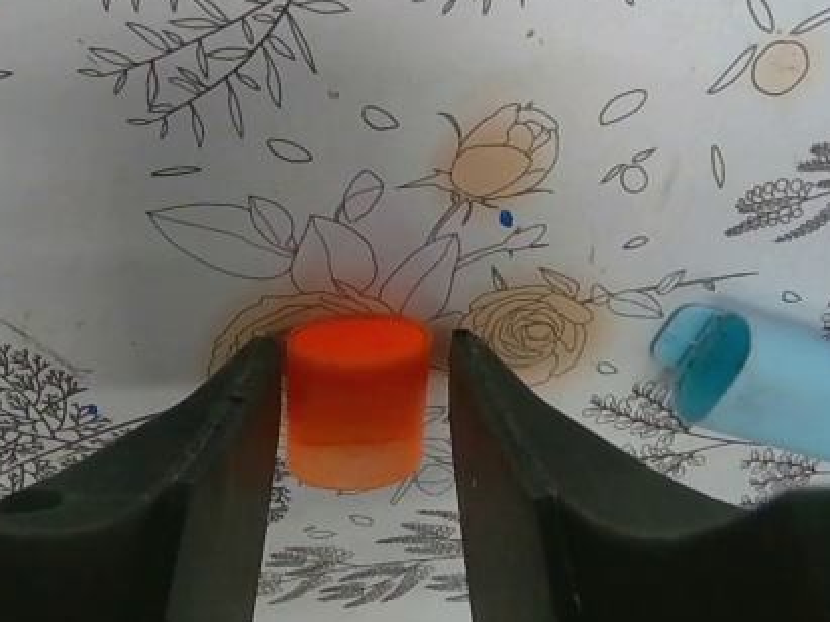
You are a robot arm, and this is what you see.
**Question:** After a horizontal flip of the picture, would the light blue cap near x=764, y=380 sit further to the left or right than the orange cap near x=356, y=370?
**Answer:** left

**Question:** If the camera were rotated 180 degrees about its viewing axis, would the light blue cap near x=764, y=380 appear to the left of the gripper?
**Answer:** yes

